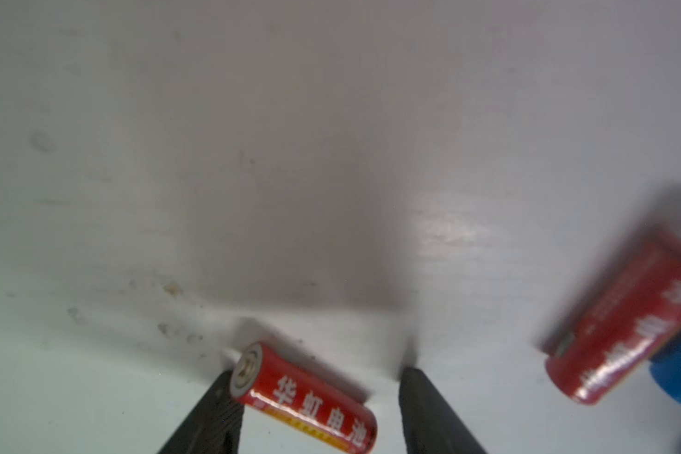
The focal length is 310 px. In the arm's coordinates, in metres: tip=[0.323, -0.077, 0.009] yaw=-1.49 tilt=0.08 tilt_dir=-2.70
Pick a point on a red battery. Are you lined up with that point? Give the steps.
Red battery: at (307, 401)
Where the gripper would land: (326, 384)
Offset right in the image ≈ -0.005 m
Offset up in the image ≈ 0.006 m, ignoring height (the point only appears below the landing spot because of the viewpoint)
Image right, in the arm's axes = (cos(yaw), sin(yaw)) = (cos(-1.49), sin(-1.49)) = (0.081, -0.997)
Image up, in the arm's axes = (-sin(yaw), cos(yaw)) = (0.997, 0.081)
Move = offset right * image right + offset up * image up = -0.005 * (0.081, -0.997) + 0.006 * (0.997, 0.081) = (0.006, 0.005) m
New position = tip + move = (0.323, -0.077) + (0.006, 0.005) = (0.329, -0.072) m
Length of the move = sqrt(0.006^2 + 0.005^2) = 0.008 m
Lined up (within 0.02 m)? 0.008 < 0.02, so yes
